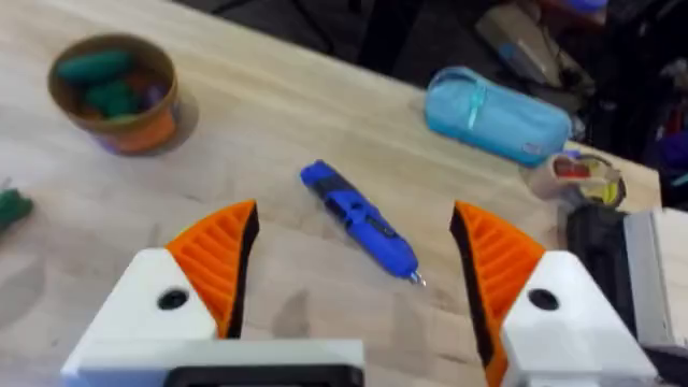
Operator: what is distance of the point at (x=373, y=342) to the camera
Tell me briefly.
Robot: About 19.8 inches.
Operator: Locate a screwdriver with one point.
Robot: (x=360, y=221)
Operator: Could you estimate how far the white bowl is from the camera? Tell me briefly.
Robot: This image doesn't seem to have a white bowl in it.
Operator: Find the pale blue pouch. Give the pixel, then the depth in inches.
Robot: (x=495, y=116), 23.9 inches
